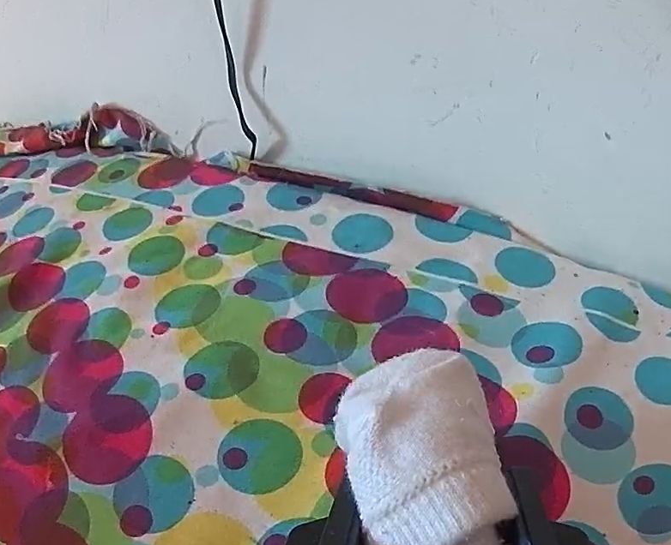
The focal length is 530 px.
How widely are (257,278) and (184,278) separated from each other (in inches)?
1.24

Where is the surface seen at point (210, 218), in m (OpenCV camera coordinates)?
(-0.058, -0.026, 0.240)

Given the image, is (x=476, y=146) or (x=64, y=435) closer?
(x=64, y=435)

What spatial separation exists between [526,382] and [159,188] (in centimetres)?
20.2

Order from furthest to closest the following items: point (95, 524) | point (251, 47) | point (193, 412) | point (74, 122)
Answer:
point (74, 122) → point (251, 47) → point (193, 412) → point (95, 524)

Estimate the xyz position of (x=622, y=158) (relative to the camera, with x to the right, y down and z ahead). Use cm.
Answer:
(11.4, -5.0, 18.9)

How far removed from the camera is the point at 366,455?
0.10m

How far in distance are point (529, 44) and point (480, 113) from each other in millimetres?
37

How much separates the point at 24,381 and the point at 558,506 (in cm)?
19.0

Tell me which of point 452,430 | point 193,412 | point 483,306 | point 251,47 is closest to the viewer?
point 452,430

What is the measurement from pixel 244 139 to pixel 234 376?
0.14 metres

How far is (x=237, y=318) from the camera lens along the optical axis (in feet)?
0.63

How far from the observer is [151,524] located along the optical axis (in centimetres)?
13.3

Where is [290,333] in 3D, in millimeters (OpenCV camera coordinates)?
(-16, 21, 186)

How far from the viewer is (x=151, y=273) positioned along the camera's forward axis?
0.697ft

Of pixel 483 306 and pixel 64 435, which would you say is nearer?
pixel 64 435

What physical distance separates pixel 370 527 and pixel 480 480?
0.02m

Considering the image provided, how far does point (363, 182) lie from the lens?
9.86 inches

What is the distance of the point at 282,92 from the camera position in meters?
0.24

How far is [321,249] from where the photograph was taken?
0.726ft

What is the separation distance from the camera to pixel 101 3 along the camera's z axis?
247 mm

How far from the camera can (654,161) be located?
182 mm
